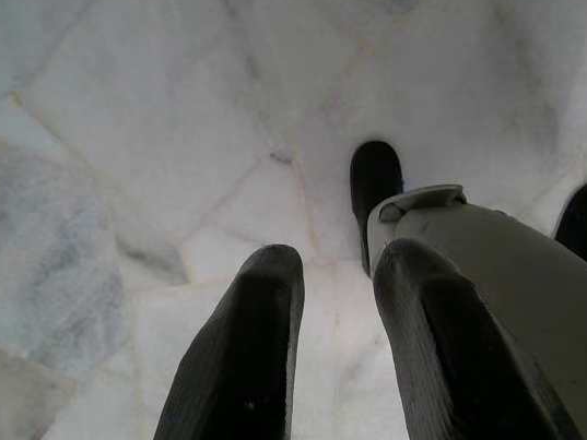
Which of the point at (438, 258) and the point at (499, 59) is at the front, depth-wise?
the point at (438, 258)

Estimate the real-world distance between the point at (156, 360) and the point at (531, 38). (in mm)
718 mm

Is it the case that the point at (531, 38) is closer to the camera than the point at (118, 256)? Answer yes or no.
yes

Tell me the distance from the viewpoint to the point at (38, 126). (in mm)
654 mm

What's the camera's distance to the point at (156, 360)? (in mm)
700 mm

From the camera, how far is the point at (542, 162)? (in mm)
604 mm

